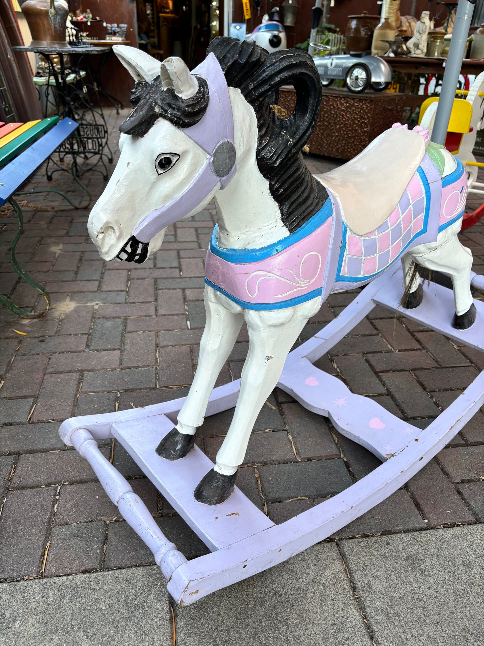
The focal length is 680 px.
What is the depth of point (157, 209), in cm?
123.2
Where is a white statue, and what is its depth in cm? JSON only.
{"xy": [419, 36], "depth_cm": 393.1}
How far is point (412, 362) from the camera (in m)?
1.960
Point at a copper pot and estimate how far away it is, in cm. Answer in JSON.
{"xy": [360, 32], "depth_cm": 382.5}
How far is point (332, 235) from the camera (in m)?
1.385
